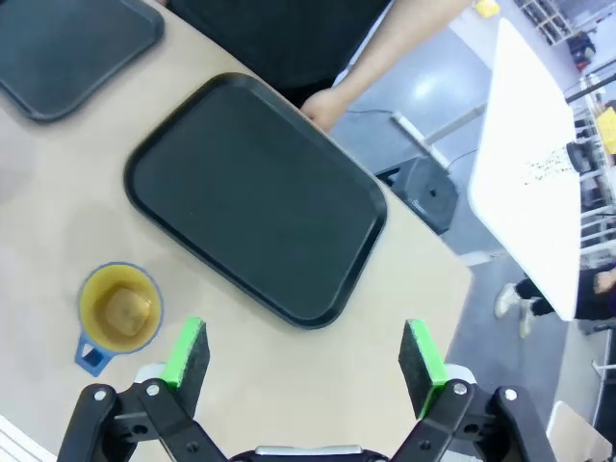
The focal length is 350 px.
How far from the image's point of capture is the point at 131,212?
1.273 feet

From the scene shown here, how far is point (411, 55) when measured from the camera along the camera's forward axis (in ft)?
6.61

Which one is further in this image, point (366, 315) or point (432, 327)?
point (432, 327)

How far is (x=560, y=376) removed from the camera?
2200mm

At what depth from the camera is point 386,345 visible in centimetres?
50.8

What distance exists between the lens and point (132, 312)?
362 mm

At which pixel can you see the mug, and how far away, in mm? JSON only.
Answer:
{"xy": [117, 309], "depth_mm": 354}

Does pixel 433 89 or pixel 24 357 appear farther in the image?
pixel 433 89

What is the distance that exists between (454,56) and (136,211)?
270.5 cm

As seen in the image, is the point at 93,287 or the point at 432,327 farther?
the point at 432,327

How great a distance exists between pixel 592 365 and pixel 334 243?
380.4 cm

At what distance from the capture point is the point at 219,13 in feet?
1.49

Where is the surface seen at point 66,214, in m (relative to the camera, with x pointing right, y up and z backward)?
(-0.292, 0.028, -0.349)

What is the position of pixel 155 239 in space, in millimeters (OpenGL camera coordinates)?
(-186, -2, -395)

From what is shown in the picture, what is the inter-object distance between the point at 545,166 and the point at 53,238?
0.98 m

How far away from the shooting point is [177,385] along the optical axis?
9.5cm

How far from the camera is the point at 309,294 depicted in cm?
46.6

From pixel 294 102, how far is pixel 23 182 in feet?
1.52
